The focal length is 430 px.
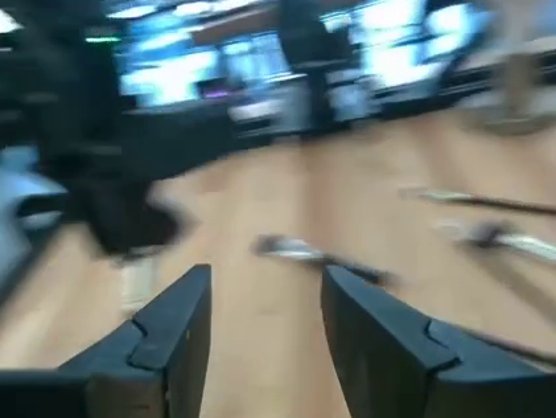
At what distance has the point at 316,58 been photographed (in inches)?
21.66

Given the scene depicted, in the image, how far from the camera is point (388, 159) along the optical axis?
0.511 metres

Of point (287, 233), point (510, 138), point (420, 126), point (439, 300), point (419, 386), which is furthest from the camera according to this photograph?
point (420, 126)

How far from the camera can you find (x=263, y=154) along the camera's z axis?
0.605 m

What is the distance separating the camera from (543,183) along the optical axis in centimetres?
41.3

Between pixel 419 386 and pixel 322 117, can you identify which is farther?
pixel 322 117

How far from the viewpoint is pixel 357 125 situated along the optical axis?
59.7 cm

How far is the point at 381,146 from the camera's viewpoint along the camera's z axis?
0.543 m

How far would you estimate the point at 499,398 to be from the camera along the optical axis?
5.0 centimetres

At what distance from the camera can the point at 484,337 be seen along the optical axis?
0.293 m

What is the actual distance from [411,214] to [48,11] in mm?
338

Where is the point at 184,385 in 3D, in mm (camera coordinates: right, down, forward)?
(-16, 30, 72)

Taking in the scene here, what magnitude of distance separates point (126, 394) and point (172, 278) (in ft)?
1.282

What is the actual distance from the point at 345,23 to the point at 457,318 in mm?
391

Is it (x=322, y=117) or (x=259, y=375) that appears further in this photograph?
(x=322, y=117)

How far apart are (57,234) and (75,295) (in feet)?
0.511

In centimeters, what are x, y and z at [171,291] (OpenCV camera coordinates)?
(-2.2, 1.7, 8.7)

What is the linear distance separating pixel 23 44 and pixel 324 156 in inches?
15.94

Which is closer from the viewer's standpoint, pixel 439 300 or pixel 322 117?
pixel 439 300

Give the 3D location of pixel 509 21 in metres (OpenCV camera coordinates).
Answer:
(0.228, -0.186, 0.453)

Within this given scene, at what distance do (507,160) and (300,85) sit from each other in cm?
26.0

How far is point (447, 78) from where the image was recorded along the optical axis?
58.0cm

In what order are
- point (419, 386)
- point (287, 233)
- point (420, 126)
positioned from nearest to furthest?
point (419, 386) → point (287, 233) → point (420, 126)
